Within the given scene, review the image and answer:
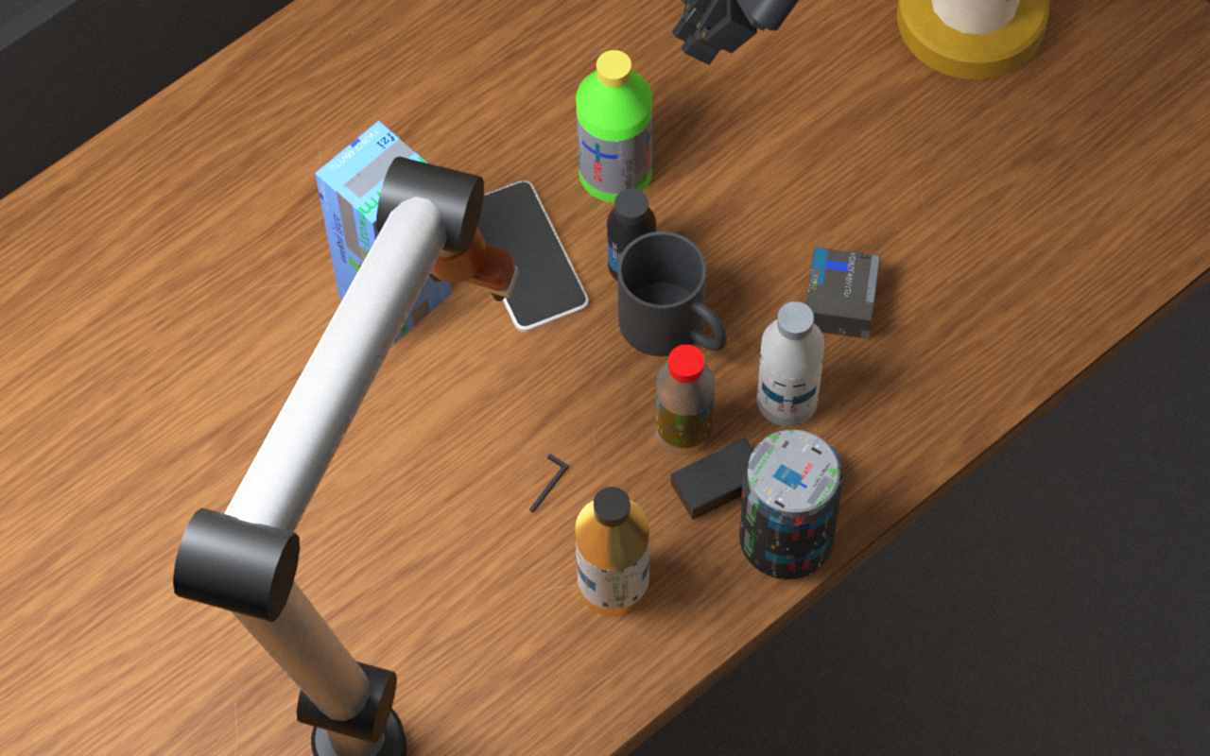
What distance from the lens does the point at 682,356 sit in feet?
7.688

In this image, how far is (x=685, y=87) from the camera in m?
2.626

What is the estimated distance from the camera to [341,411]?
186.1 centimetres

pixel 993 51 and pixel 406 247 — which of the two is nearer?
pixel 406 247

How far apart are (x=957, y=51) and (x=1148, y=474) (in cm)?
99.5

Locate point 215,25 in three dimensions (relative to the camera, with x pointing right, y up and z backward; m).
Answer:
(-0.365, 0.330, -2.614)

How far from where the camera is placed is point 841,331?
249.2cm

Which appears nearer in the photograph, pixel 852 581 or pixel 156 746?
pixel 156 746

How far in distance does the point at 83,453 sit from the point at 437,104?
0.471 m

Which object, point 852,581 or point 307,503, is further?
point 852,581

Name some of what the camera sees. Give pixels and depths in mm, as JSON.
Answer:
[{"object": "bottle", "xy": [613, 553], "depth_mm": 2271}, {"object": "block", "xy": [713, 479], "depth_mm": 2410}]

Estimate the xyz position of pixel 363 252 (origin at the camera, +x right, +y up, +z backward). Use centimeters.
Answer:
(-20.6, 10.7, -238.3)

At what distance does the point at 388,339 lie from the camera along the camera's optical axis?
6.311 ft

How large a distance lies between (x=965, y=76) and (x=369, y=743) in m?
0.864

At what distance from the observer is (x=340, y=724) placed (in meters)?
2.187

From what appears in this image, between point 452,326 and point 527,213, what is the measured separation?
0.431 ft

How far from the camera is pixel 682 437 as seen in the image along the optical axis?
95.00 inches

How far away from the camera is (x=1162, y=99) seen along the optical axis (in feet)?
8.575
